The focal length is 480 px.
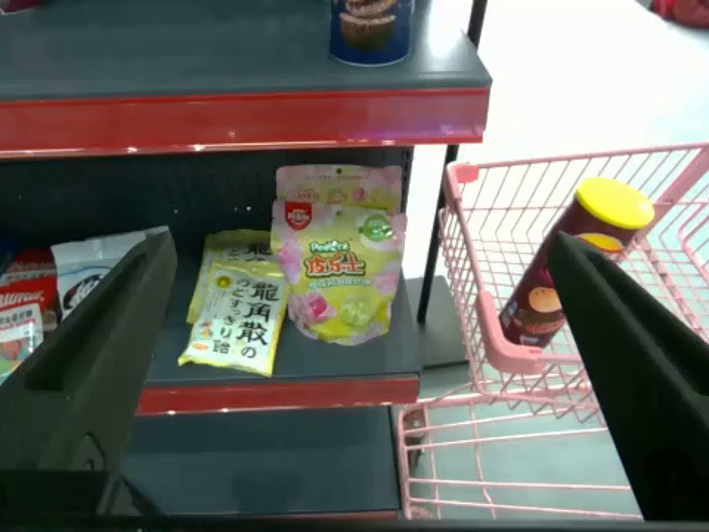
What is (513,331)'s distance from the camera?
58.2 cm

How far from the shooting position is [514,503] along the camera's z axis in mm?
1074

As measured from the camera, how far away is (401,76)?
0.367 m

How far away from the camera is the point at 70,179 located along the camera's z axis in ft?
2.407

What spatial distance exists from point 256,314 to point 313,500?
0.448 metres

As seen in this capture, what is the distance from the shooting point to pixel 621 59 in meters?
2.706

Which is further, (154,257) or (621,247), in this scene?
(621,247)

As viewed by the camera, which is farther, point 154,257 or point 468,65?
point 468,65

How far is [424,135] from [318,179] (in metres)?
0.297

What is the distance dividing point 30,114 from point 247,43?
0.183 meters

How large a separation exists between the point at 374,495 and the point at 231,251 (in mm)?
545

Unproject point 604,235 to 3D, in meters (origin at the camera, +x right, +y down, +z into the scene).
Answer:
(0.228, -0.028, 0.459)

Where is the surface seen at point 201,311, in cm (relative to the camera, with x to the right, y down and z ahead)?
(-22.6, 6.7, 70.1)

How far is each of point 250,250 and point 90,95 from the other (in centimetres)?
46.1

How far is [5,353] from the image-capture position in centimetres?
63.9

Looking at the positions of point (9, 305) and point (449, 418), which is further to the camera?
point (449, 418)

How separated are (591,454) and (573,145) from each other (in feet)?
4.829

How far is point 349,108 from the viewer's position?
364mm

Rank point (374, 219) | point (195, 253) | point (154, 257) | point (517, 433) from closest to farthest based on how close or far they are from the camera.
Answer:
point (154, 257) → point (374, 219) → point (195, 253) → point (517, 433)

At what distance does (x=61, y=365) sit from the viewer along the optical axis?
7.8 cm

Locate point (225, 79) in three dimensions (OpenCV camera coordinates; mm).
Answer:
(-99, -142, 361)

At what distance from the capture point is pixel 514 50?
2.738 meters

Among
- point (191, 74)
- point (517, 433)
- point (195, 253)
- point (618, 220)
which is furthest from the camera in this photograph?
point (517, 433)
